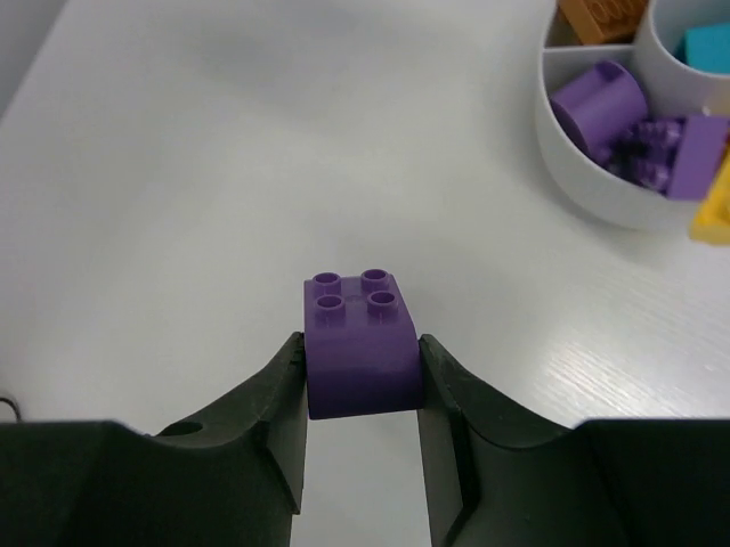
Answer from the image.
From the camera, how far is the spot at pixel [337, 223], in m? Format: JSON
=> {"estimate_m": 0.352}
Farther one, the spot at pixel [275, 424] or the spot at pixel [597, 272]? Format: JSON
=> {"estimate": "spot at pixel [597, 272]"}
Please report the distance between the lens and the spot at pixel [286, 373]. [m] Format: JSON
=> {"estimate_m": 0.107}
Quick one: the spot at pixel [610, 400] nearer the lens than the spot at pixel [348, 329]? Format: JSON
=> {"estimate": false}
Say how far the spot at pixel [337, 223] is from the spot at pixel [593, 101]. [m] Format: JSON
=> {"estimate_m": 0.197}
How far does the spot at pixel [593, 101] lie from the point of view of this shot, in m? Format: JSON
=> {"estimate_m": 0.212}
how far is the spot at pixel [275, 424] from the spot at pixel [286, 373] in real life
[m] Format: JSON
=> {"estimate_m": 0.025}
